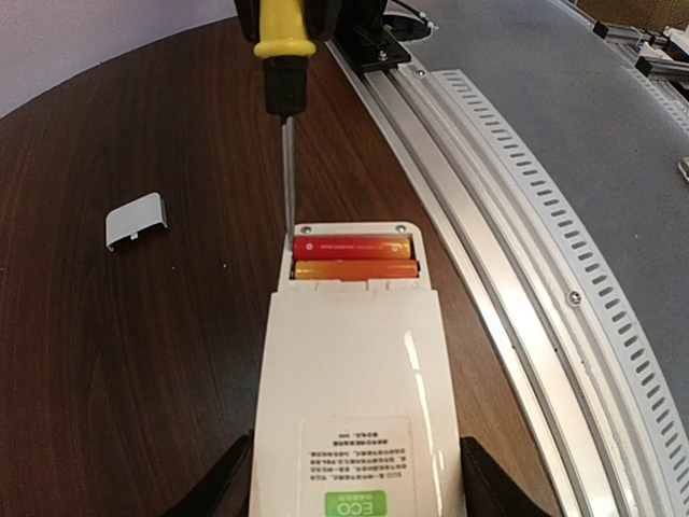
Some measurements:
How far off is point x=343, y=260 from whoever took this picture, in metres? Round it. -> Close to 0.13 metres.
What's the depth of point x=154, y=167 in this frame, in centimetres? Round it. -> About 30 centimetres from the camera.
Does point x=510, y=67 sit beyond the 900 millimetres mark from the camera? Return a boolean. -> False
